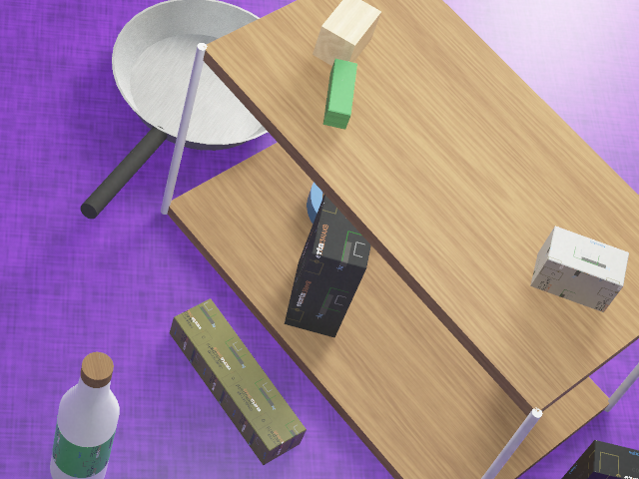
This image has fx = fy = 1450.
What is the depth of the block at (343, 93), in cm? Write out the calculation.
Actual span: about 2.6 cm
Edge pixels: (328, 92), (353, 95)
Span in the image = sqrt((353 - 328)^2 + (95 - 92)^2) = 25 px
Depth = focal length * actual span / span in the image = 1450 * 2.6 / 25 = 150.8 cm
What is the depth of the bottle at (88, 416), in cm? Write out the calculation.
Actual span: about 5.9 cm
Edge pixels: (58, 412), (117, 421)
Span in the image = sqrt((117 - 58)^2 + (421 - 412)^2) = 60 px
Depth = focal length * actual span / span in the image = 1450 * 5.9 / 60 = 142.6 cm
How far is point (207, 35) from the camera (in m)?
1.931
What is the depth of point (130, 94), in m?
1.843
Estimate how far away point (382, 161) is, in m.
1.485
